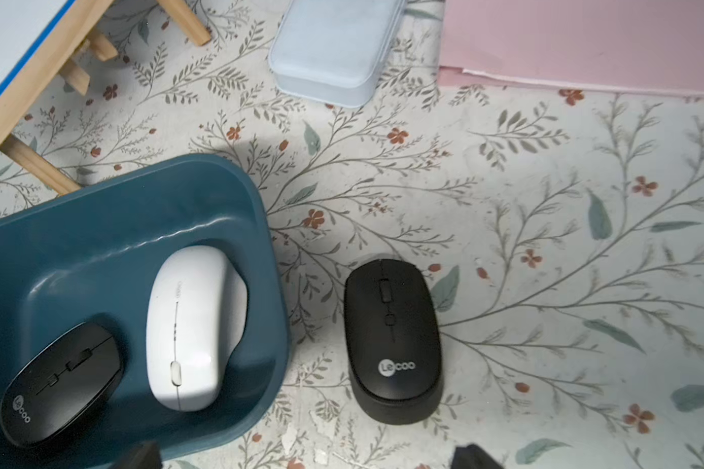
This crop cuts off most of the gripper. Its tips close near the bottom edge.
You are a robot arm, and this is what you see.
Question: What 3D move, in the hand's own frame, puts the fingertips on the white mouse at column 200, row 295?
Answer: left by 7.6 cm, down by 3.3 cm and forward by 13.9 cm

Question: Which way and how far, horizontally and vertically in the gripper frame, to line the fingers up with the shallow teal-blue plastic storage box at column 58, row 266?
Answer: left by 21.5 cm and down by 4.1 cm

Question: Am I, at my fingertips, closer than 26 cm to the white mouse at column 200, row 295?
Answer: yes

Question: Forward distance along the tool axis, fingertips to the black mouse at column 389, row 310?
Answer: 12.0 cm

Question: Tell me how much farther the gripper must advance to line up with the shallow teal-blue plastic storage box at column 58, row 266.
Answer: 19.6 cm

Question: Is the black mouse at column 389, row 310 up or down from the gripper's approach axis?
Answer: down

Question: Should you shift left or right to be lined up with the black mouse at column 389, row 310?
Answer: right

